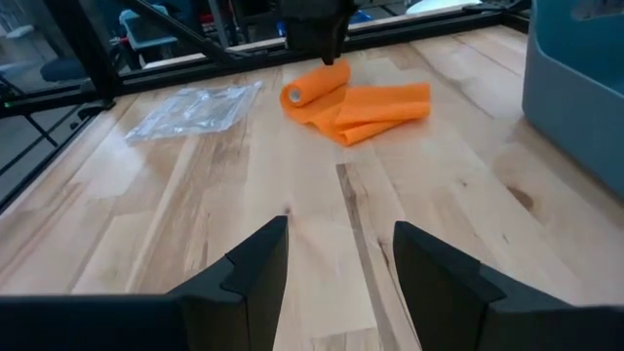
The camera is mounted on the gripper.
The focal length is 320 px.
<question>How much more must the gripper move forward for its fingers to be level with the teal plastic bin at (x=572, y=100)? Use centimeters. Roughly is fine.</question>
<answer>15 cm</answer>
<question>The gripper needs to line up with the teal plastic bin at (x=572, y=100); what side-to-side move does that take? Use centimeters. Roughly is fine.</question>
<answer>19 cm right</answer>
